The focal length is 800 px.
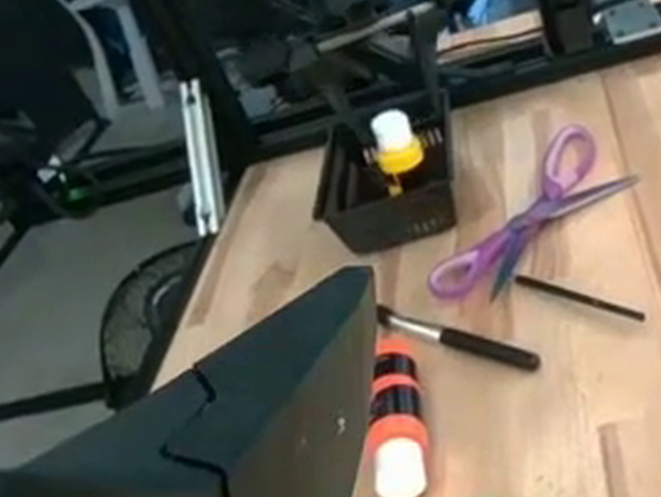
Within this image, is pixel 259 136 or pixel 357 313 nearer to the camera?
pixel 357 313

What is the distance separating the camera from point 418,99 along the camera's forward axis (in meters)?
0.67

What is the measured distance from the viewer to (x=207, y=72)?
0.80 m

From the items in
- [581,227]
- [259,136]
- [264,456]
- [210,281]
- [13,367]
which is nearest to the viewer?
[264,456]

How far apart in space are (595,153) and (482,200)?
0.10m

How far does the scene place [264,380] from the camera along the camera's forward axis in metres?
0.08

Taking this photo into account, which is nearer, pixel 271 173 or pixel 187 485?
pixel 187 485

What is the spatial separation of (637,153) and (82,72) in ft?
11.53

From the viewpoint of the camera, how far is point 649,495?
15.24 inches

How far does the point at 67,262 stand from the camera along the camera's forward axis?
2.73m

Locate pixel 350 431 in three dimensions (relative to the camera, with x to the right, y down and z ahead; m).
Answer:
(0.003, 0.020, 0.091)

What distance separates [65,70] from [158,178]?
3034 mm

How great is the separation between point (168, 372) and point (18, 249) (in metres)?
2.49

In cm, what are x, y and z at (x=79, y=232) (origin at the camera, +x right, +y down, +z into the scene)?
(-81.1, -6.3, 286.3)

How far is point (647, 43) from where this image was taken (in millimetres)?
700

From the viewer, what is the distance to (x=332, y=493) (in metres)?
0.09

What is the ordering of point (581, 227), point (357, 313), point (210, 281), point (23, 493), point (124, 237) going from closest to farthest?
point (23, 493)
point (357, 313)
point (581, 227)
point (210, 281)
point (124, 237)

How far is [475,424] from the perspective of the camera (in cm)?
47.0

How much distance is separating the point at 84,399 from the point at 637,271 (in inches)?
70.89

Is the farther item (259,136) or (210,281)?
(259,136)

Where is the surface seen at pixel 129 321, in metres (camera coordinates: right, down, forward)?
(-0.327, 0.116, 1.443)

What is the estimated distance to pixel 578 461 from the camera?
16.53 inches

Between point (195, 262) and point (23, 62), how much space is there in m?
3.06
